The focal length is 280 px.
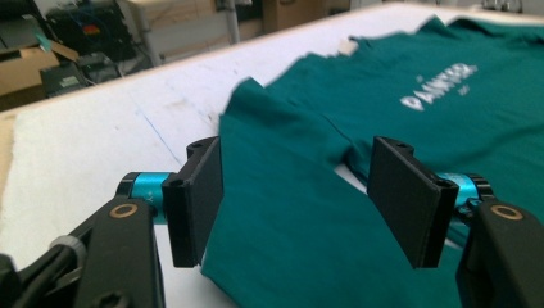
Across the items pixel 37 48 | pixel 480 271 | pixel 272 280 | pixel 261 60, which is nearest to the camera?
pixel 480 271

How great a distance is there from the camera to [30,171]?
260 millimetres

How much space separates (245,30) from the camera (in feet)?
7.72

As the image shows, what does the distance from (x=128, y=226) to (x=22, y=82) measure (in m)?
2.20

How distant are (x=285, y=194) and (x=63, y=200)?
0.18 meters

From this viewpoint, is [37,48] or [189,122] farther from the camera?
[37,48]

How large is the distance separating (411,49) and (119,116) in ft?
1.37

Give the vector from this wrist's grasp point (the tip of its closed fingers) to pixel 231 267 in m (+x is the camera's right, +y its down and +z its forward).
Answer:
(-0.032, 0.057, 0.043)

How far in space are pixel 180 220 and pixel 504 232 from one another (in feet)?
0.25

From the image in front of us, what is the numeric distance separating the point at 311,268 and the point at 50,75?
1699 mm

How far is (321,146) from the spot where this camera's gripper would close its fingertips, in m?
0.13

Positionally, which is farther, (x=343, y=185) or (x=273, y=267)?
(x=343, y=185)

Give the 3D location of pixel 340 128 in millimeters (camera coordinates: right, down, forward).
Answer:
(64, -23, 261)

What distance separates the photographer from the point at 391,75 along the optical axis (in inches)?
14.03

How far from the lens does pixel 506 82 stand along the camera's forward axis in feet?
1.06

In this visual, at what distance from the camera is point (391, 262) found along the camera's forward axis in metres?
0.17

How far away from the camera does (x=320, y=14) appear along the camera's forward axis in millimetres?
2490

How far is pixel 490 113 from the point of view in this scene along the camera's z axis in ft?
0.90

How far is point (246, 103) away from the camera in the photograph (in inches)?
11.49

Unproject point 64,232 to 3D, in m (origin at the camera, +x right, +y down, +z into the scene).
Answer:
(-0.150, 0.057, 0.200)

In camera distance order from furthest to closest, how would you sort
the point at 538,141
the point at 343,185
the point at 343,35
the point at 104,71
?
1. the point at 104,71
2. the point at 343,35
3. the point at 538,141
4. the point at 343,185

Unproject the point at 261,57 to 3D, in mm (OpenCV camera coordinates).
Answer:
(-18, -158, 452)

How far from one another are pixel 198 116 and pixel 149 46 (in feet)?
5.31

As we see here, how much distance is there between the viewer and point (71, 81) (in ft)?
4.20

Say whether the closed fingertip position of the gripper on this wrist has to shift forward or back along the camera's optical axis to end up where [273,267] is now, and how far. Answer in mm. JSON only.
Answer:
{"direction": "forward", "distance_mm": 49}

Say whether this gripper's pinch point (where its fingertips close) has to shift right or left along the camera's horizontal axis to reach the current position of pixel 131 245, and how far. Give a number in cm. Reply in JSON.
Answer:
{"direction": "left", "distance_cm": 3.9}

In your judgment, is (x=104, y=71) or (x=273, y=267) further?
(x=104, y=71)
